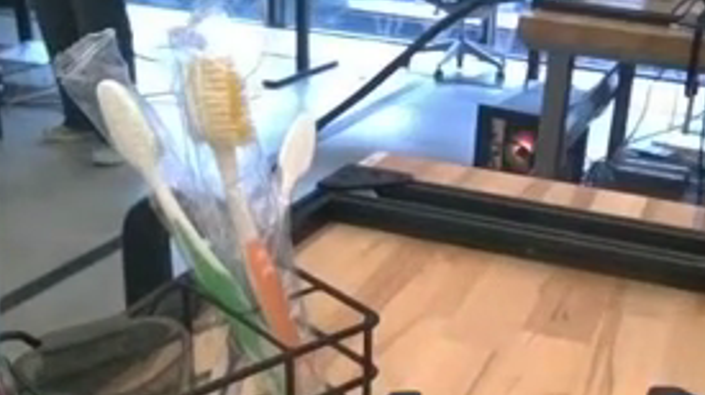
true distance point <390, 196> to point <219, 183>:
39.6cm
measured depth of point <219, 183>:
29.3cm
point <560, 88> z-depth:
185.0cm
camera-to-point <257, 257> distance:
29.9cm
Euclidean distance point <398, 314> to point <537, 173>:
147.5cm
point <390, 196> distance to camera:
68.2cm
point <352, 232> observed depth:
64.6cm
far object point <537, 173> vs point <398, 314>:
Point <537, 173>
